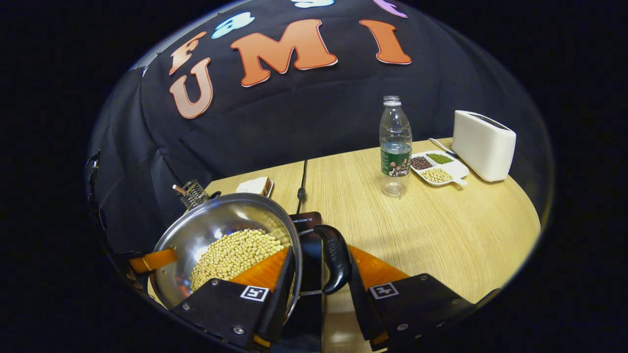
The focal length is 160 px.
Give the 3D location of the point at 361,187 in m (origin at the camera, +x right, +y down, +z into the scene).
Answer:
(0.120, 0.021, 0.394)

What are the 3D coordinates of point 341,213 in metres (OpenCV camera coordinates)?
(0.058, 0.083, 0.338)

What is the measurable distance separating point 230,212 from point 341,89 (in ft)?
1.858

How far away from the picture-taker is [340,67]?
43.4 cm

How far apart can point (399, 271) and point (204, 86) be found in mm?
813

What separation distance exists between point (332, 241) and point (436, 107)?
2.608 feet

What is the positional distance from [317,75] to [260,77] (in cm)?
21.1

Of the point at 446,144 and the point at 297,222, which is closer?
the point at 297,222

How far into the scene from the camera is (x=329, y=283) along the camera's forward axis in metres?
0.087

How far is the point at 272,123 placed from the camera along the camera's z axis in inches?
22.36

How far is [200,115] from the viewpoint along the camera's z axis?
20.03 inches

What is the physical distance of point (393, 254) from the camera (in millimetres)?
212

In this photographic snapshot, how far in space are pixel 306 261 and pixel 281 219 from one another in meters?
0.084

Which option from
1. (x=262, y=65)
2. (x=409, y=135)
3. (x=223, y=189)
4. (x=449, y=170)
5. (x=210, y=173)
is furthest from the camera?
(x=210, y=173)

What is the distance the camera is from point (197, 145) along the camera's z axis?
61.0 centimetres

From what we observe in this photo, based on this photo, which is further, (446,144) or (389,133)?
(446,144)

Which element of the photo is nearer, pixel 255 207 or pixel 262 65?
pixel 255 207

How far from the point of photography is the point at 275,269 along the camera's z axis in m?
0.094

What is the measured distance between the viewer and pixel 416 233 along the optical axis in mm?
229

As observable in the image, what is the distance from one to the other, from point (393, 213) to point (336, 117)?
451mm

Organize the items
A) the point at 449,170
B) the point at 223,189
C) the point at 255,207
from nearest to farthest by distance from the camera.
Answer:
1. the point at 255,207
2. the point at 449,170
3. the point at 223,189

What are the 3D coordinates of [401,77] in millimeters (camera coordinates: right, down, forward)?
(349, -476, 435)

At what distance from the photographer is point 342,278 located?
87mm
